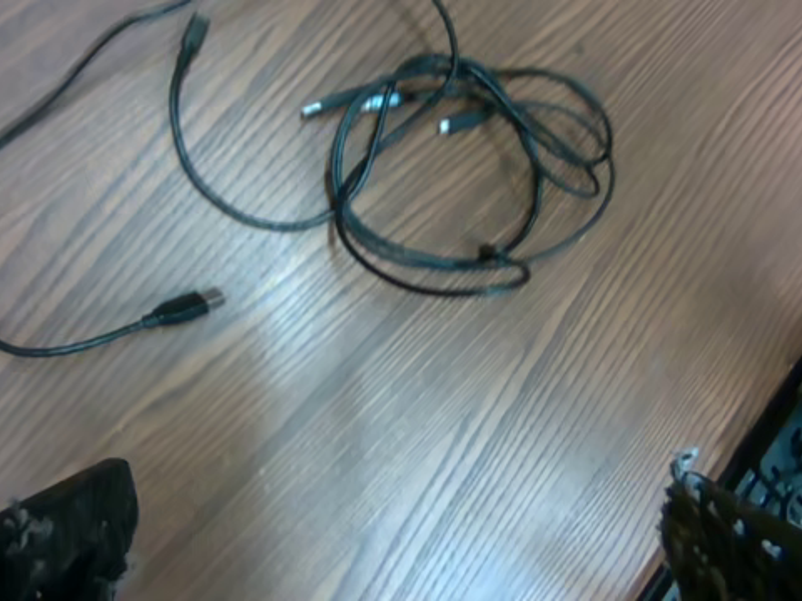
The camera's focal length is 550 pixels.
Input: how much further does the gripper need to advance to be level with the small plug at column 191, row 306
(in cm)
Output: 22.5 cm
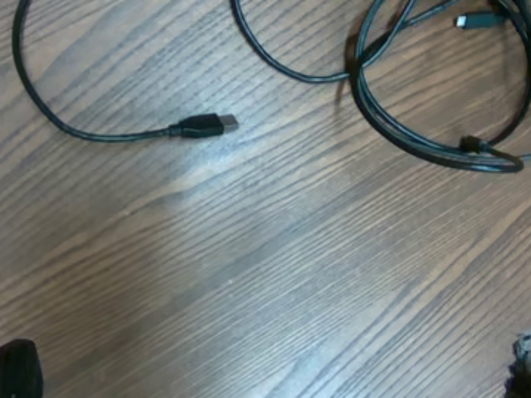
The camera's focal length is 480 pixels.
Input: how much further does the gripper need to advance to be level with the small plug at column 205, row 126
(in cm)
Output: 25.1 cm
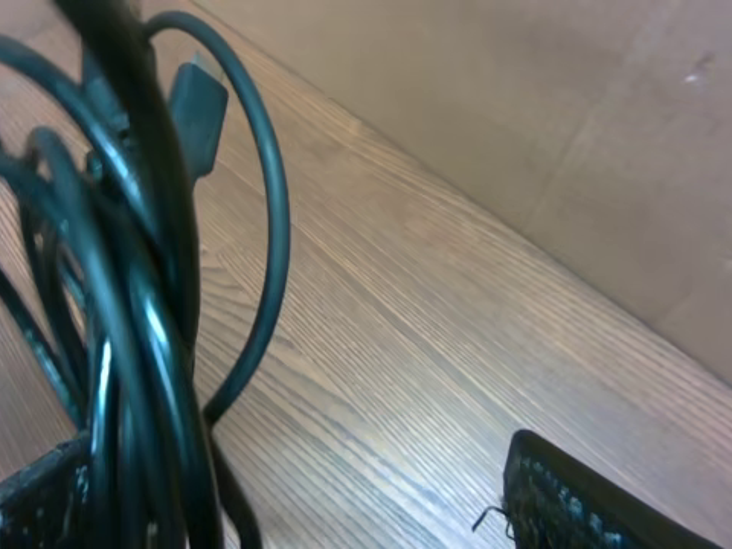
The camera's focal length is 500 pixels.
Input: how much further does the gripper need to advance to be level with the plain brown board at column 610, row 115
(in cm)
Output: 31.5 cm
